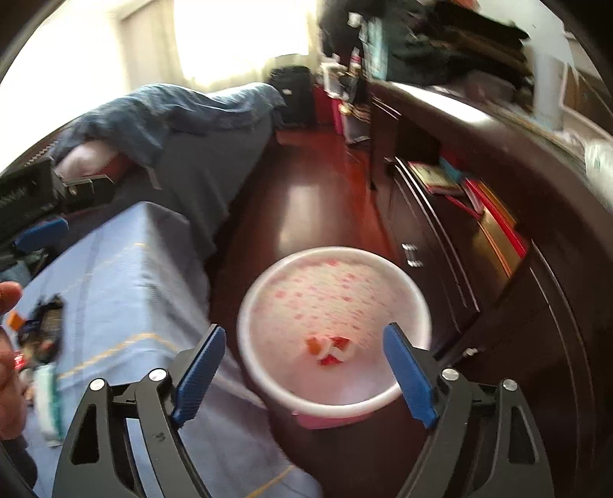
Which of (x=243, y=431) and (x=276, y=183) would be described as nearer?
(x=243, y=431)

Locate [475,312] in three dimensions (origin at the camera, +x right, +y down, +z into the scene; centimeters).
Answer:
(28.3, 8.0, 30.2)

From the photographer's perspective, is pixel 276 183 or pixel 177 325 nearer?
pixel 177 325

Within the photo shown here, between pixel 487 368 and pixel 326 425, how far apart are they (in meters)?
0.331

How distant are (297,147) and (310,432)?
6.504 feet

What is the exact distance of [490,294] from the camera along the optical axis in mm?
313

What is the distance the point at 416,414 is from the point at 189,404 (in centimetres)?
8.0

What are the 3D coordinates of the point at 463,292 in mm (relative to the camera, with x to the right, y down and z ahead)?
(286, 51, 346)

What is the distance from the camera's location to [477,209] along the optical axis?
1.537 ft

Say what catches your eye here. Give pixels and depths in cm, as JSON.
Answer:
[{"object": "dark wooden dresser", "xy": [498, 268], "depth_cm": 34.9}, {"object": "white flowered liner", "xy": [268, 298], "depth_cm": 31.3}]

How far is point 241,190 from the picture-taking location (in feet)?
4.503

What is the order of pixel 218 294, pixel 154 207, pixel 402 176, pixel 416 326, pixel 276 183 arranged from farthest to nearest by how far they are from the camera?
1. pixel 276 183
2. pixel 218 294
3. pixel 402 176
4. pixel 154 207
5. pixel 416 326

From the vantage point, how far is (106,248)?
27.2 cm

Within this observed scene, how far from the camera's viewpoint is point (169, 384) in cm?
6.4

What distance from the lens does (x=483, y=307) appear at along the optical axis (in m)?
0.298

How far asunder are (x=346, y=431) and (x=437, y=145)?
89.9 centimetres

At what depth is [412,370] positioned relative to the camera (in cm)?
7.5

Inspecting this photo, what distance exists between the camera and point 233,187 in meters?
1.007
